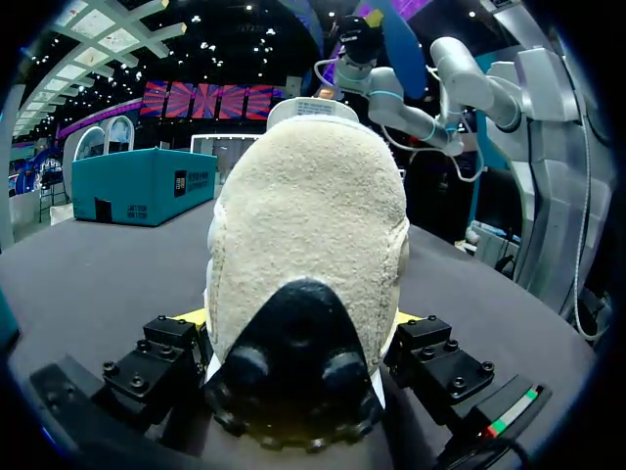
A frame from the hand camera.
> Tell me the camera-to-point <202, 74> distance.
~4.065m
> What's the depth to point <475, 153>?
~2.846m
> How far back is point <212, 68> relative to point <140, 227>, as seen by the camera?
~3.771m
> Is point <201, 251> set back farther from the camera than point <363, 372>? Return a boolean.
true
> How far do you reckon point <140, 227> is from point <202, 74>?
~6.494m
